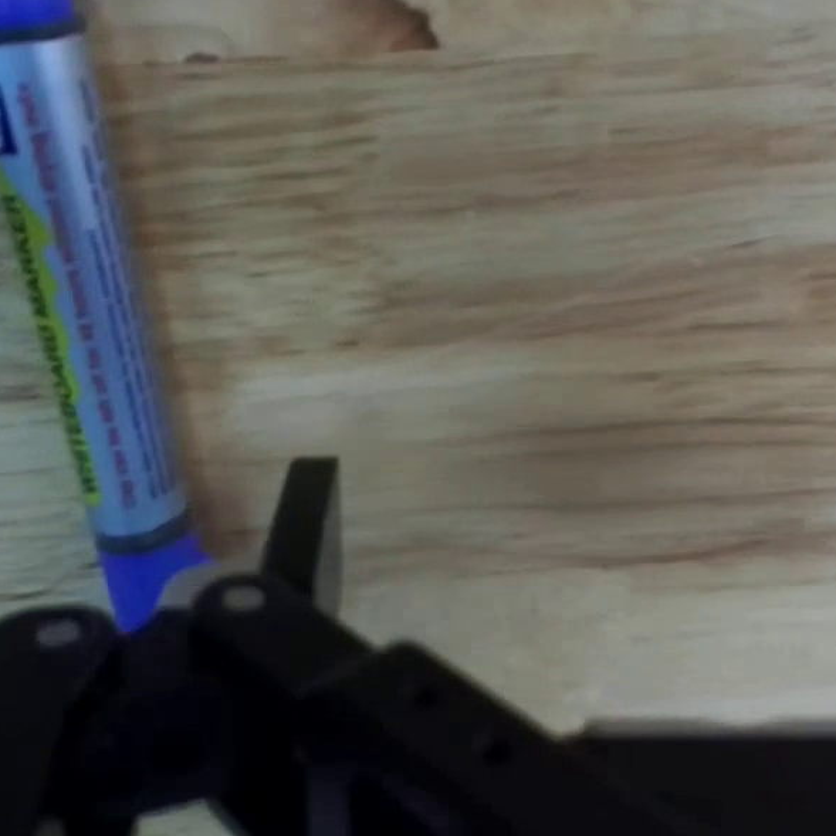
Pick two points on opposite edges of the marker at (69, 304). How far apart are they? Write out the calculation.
Actual size ≈ 1.6 cm
Opposite edges: (32, 313), (137, 289)
Size in the image = √((137 - 32)² + (313 - 289)²) = 108 px
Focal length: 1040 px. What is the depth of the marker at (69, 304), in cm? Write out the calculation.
Depth = focal length · actual size / size in the image = 1040 · 1.6 / 108 = 15.4 cm
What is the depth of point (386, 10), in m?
0.165
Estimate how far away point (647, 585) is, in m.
0.214
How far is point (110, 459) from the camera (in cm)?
17.4
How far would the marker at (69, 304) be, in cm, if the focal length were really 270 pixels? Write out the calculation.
Depth = focal length · actual size / size in the image = 270 · 1.6 / 108 = 4.0 cm
